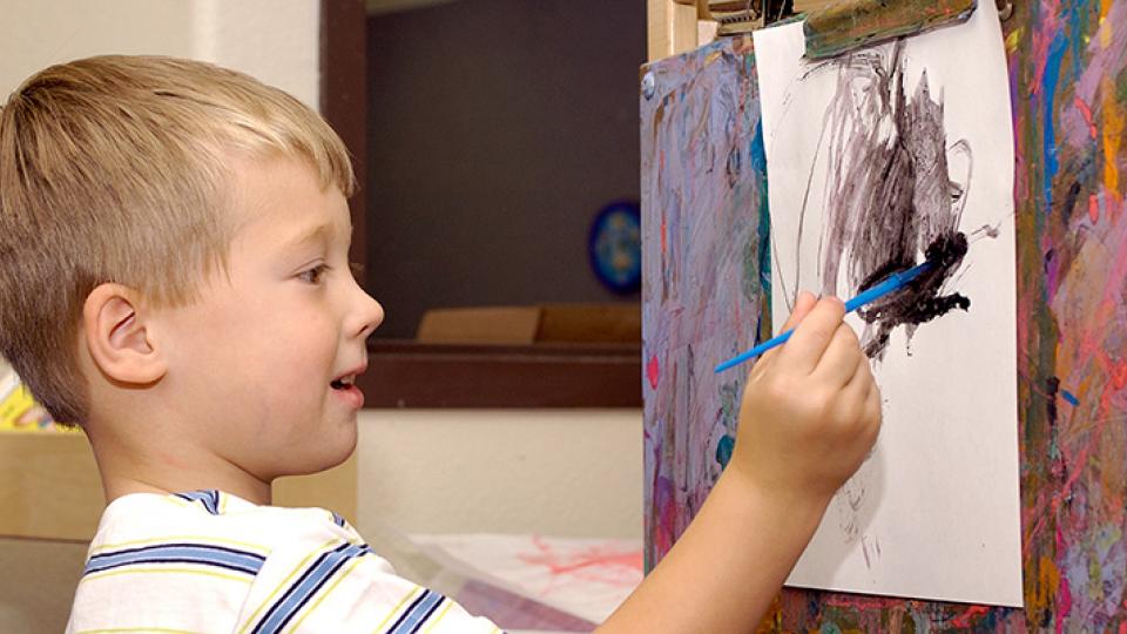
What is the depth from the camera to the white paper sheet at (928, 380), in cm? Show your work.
Edge pixels: (879, 44), (917, 599)
Real size across the line of sight: about 32.3 cm
Size in pixels = sqrt((917 - 879)^2 + (599 - 44)^2) = 556 px
Focal length: about 1360 px
Distance = focal length * real size / size in pixels = 1360 * 32.3 / 556 = 79.0 cm
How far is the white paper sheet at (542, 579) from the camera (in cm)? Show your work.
Edge pixels: (410, 543), (641, 553)
Real size across the line of sight: about 26.0 cm
Size in pixels = sqrt((641 - 410)^2 + (553 - 543)^2) = 231 px
Distance = focal length * real size / size in pixels = 1360 * 26.0 / 231 = 153.1 cm
